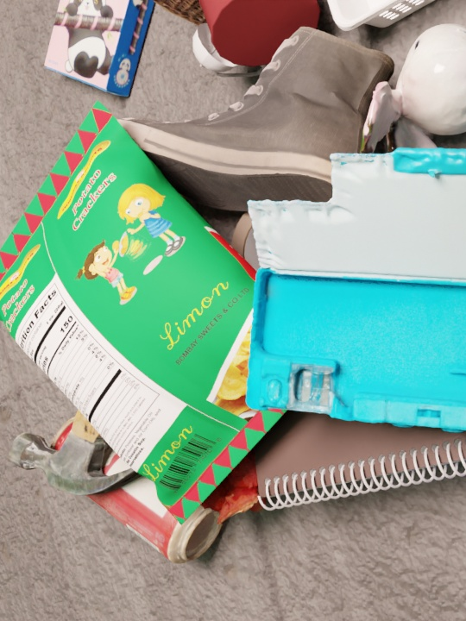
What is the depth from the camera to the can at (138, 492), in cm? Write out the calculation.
Edges: (53, 444), (212, 544)
Physical span parallel to the image plane ≈ 17.0 cm
Apparent span = √((212 − 53)² + (544 − 444)²) = 188 px
Focal length ≈ 790 px
Distance from the camera = focal length × physical span / apparent span = 790 × 17.0 / 188 = 71.4 cm
